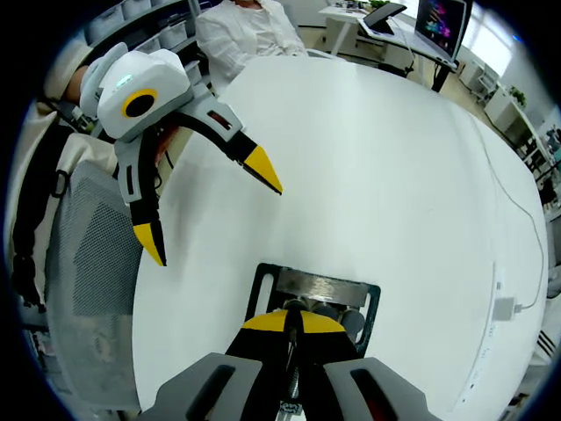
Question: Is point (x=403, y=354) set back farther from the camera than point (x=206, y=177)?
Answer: no

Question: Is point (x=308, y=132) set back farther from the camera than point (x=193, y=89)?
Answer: yes

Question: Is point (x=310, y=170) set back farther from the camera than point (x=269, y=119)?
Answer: no

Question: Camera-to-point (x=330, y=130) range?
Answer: around 10.1 in

